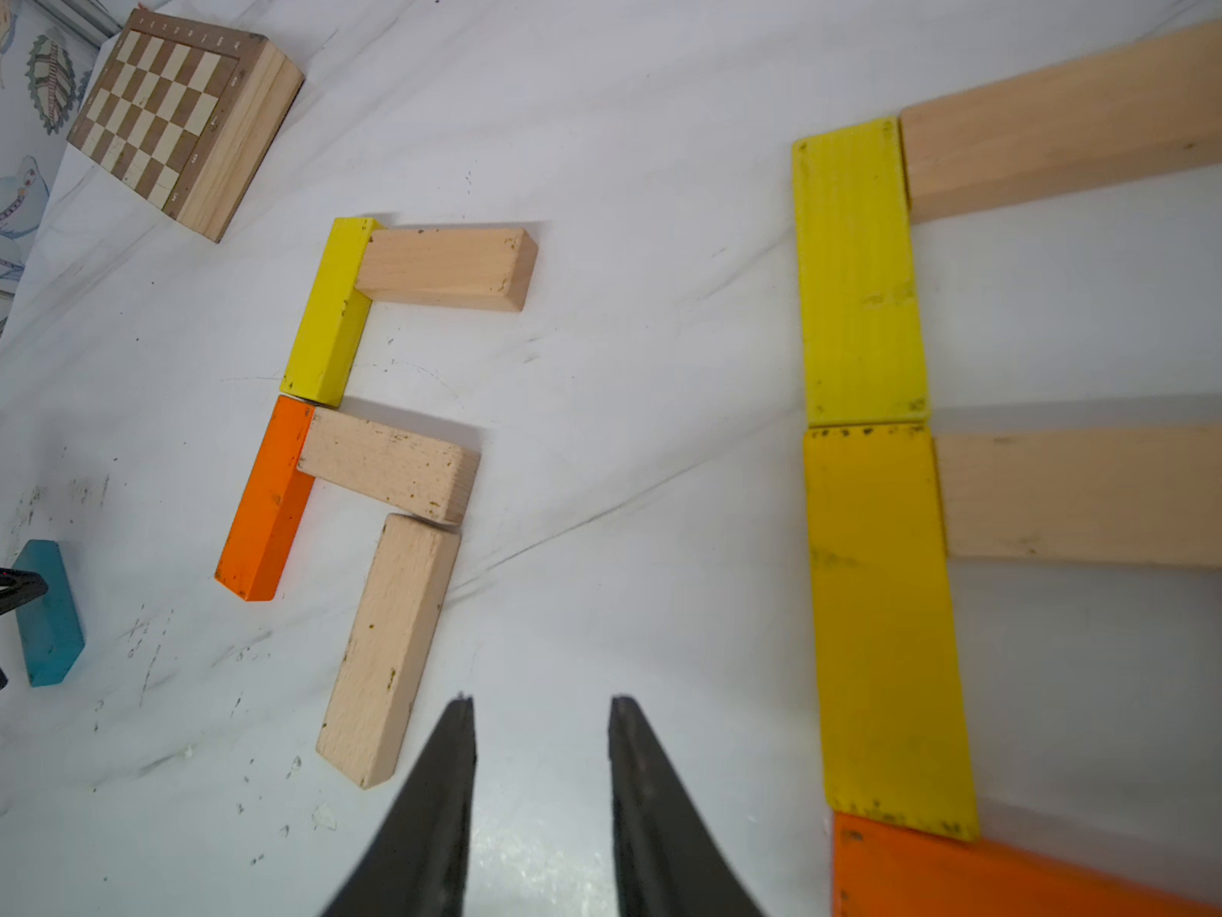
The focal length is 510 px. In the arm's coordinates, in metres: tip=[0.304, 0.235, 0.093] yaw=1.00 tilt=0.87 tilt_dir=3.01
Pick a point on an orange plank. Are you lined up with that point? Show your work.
Orange plank: at (275, 494)
Going straight down, the gripper lands at: (652, 682)
Offset right in the picture ≈ -0.171 m
Offset up in the picture ≈ 0.067 m
Picture right, in the arm's axes = (cos(yaw), sin(yaw)) = (cos(1.00), sin(1.00)) = (0.540, 0.841)
Picture up, in the arm's axes = (-sin(yaw), cos(yaw)) = (-0.841, 0.540)
Move = offset right × picture right + offset up × picture up = -0.171 × (0.540, 0.841) + 0.067 × (-0.841, 0.540) = (-0.149, -0.108) m
Goal = tip + move = (0.304, 0.235) + (-0.149, -0.108) = (0.155, 0.127) m
Distance to move = √((-0.149)² + (-0.108)²) = 0.184 m
Lined up (within 0.02 m)? 0.184 ≥ 0.02, so no
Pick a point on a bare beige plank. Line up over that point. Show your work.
Bare beige plank: at (377, 682)
Going straight down, the gripper lands at: (652, 682)
Offset right in the picture ≈ -0.100 m
Offset up in the picture ≈ -0.005 m
Picture right, in the arm's axes = (cos(yaw), sin(yaw)) = (cos(1.00), sin(1.00)) = (0.540, 0.841)
Picture up, in the arm's axes = (-sin(yaw), cos(yaw)) = (-0.841, 0.540)
Move = offset right × picture right + offset up × picture up = -0.100 × (0.540, 0.841) + (-0.005) × (-0.841, 0.540) = (-0.050, -0.087) m
Goal = tip + move = (0.304, 0.235) + (-0.050, -0.087) = (0.254, 0.148) m
Distance to move = √((-0.050)² + (-0.087)²) = 0.100 m
Already lined up (within 0.02 m)? 0.100 ≥ 0.02, so no
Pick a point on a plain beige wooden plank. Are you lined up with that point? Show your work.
Plain beige wooden plank: at (1019, 513)
Going straight down, the gripper lands at: (652, 682)
Offset right in the picture ≈ 0.095 m
Offset up in the picture ≈ 0.042 m
Picture right, in the arm's axes = (cos(yaw), sin(yaw)) = (cos(1.00), sin(1.00)) = (0.540, 0.841)
Picture up, in the arm's axes = (-sin(yaw), cos(yaw)) = (-0.841, 0.540)
Move = offset right × picture right + offset up × picture up = 0.095 × (0.540, 0.841) + 0.042 × (-0.841, 0.540) = (0.016, 0.103) m
Goal = tip + move = (0.304, 0.235) + (0.016, 0.103) = (0.320, 0.338) m
Distance to move = √(0.016² + 0.103²) = 0.104 m
Lined up (within 0.02 m)? 0.104 ≥ 0.02, so no
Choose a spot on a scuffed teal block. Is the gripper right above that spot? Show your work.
Scuffed teal block: at (51, 635)
Going straight down, the gripper lands at: (652, 682)
Offset right in the picture ≈ -0.353 m
Offset up in the picture ≈ 0.002 m
Picture right, in the arm's axes = (cos(yaw), sin(yaw)) = (cos(1.00), sin(1.00)) = (0.540, 0.841)
Picture up, in the arm's axes = (-sin(yaw), cos(yaw)) = (-0.841, 0.540)
Move = offset right × picture right + offset up × picture up = -0.353 × (0.540, 0.841) + 0.002 × (-0.841, 0.540) = (-0.192, -0.296) m
Goal = tip + move = (0.304, 0.235) + (-0.192, -0.296) = (0.112, -0.061) m
Distance to move = √((-0.192)² + (-0.296)²) = 0.353 m
Lined up (within 0.02 m)? 0.353 ≥ 0.02, so no
